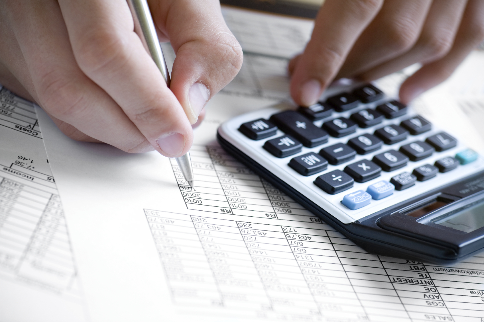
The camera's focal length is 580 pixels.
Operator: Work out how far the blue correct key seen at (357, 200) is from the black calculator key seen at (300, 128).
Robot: 4.3 centimeters or so.
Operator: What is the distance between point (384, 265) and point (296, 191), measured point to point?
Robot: About 3.8 centimeters apart.
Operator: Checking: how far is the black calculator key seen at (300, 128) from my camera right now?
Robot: The camera is 22.4 centimeters from the black calculator key seen at (300, 128).
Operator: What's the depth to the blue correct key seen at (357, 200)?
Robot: 19.4 centimeters or so.
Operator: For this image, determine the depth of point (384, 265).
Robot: Estimated at 18.8 centimeters.
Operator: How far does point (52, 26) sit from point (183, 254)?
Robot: Roughly 7.9 centimeters in a straight line.
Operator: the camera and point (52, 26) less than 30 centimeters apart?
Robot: Yes.
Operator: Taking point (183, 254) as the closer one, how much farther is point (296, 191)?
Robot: Around 2.9 centimeters, I think.
